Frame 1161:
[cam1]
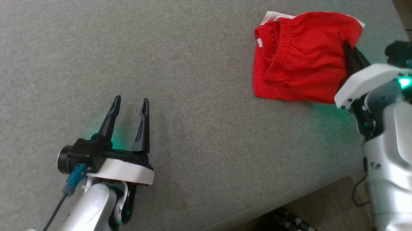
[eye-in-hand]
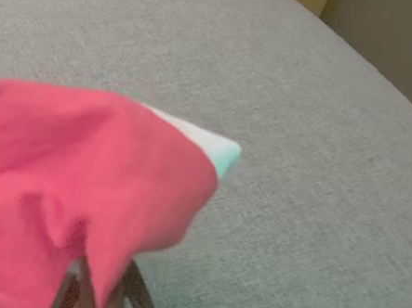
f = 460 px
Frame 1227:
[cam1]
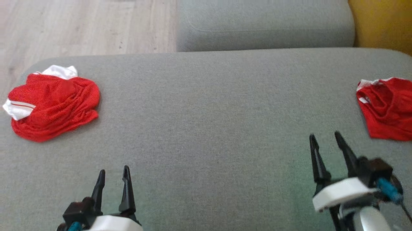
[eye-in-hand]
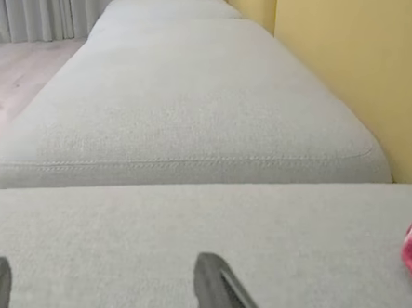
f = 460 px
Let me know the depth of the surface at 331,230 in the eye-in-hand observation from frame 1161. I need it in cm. It's about 20.8 centimeters away.
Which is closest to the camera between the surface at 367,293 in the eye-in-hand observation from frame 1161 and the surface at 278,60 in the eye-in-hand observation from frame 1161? I'd say the surface at 367,293 in the eye-in-hand observation from frame 1161.
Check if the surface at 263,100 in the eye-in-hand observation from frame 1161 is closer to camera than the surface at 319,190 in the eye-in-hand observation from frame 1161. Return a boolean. false
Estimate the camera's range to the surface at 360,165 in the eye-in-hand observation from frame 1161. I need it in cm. I'd say 24.1 centimeters.
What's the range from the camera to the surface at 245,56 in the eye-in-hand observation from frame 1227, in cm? It's 100.2 centimeters away.
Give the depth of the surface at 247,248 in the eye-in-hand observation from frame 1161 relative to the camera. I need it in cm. The surface at 247,248 in the eye-in-hand observation from frame 1161 sits about 19.2 centimeters away.
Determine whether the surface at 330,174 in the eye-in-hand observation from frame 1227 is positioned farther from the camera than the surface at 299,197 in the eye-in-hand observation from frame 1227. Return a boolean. true
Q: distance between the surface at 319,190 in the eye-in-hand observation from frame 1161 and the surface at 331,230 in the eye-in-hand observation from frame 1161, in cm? Just about 2.2 centimeters.
